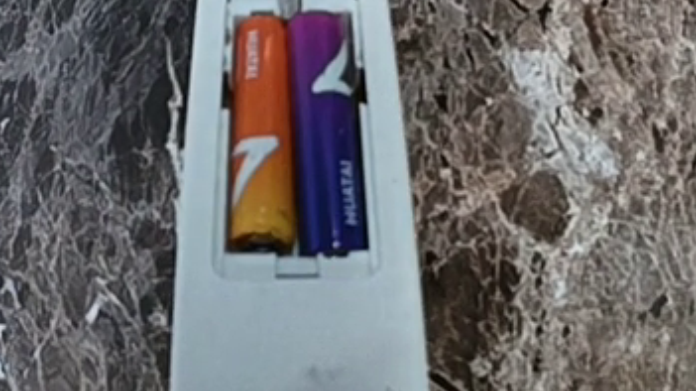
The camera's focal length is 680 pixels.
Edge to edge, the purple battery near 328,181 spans 1.1 cm.
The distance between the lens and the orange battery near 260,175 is 10.4 cm.
